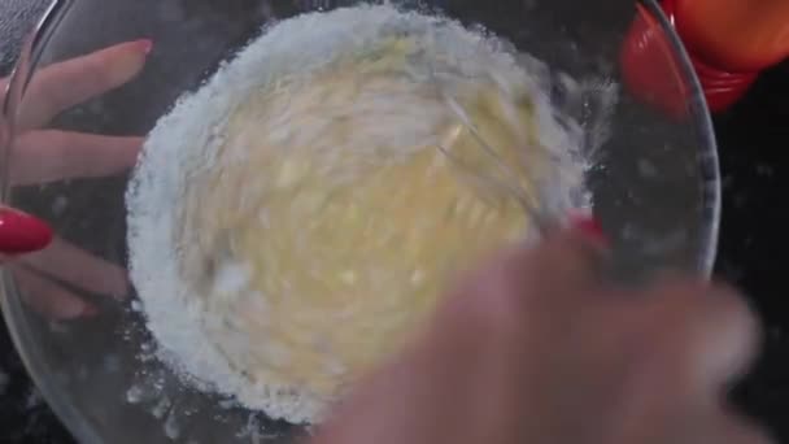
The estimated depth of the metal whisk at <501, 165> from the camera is 56 centimeters.
